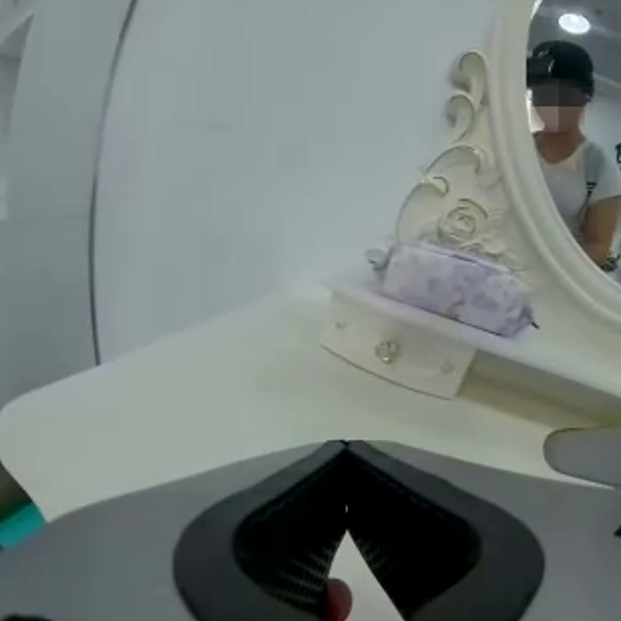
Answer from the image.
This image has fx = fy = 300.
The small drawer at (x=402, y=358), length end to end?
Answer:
16.1 cm.
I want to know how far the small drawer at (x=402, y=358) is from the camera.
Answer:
31.9 cm.
